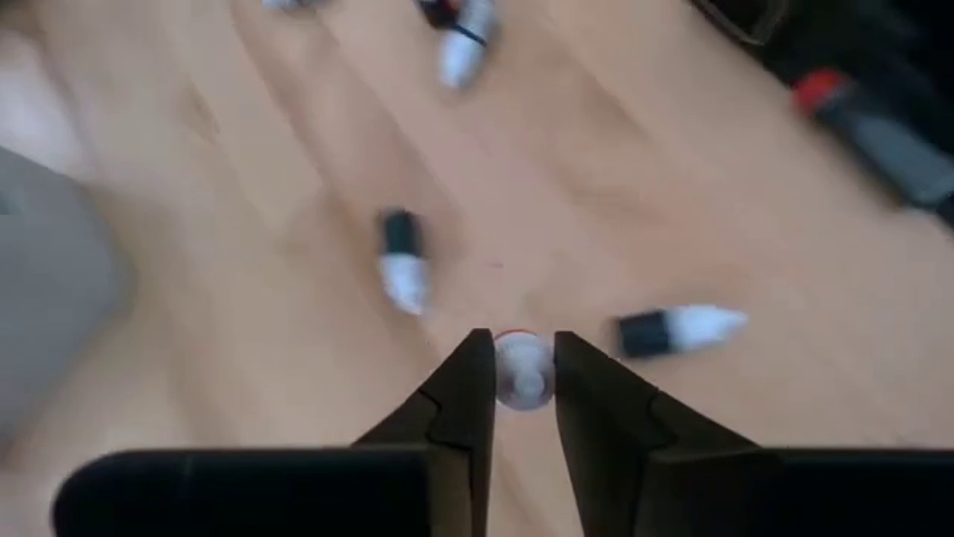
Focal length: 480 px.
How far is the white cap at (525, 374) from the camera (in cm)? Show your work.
True span ≈ 1.8 cm
Endpoints: (524, 331), (526, 410)
Span in the image = √((526 - 524)² + (410 - 331)²) = 79 px
Distance from the camera = focal length × true span / span in the image = 480 × 1.8 / 79 = 10.9 cm
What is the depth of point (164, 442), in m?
0.26
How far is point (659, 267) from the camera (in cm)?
21.0
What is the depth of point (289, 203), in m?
0.27
